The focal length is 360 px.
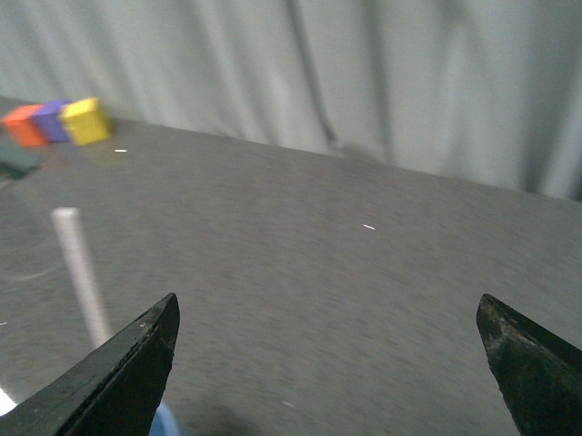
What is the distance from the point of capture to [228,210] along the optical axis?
49.0cm

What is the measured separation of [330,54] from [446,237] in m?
0.246

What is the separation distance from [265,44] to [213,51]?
0.099m

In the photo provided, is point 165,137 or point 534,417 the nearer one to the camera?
point 534,417

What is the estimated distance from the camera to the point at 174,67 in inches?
23.50

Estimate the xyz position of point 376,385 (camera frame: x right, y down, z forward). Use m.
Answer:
(0.069, 0.132, 0.290)

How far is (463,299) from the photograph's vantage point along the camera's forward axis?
33.3 centimetres

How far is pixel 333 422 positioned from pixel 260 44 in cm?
45.1

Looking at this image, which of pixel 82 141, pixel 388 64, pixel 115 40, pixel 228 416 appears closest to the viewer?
pixel 228 416

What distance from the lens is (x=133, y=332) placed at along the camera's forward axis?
0.263 ft

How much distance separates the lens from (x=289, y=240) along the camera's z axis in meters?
0.428

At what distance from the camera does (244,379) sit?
12.35 inches

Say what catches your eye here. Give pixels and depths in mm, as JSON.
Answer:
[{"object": "orange block", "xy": [25, 125], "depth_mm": 719}]

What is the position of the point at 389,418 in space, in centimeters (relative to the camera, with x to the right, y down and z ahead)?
(7.4, 14.8, 27.0)

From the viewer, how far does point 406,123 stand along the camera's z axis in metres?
0.460

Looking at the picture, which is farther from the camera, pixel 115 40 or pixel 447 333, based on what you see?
pixel 115 40

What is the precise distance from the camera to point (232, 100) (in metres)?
0.588

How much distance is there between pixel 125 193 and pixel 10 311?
8.58 inches
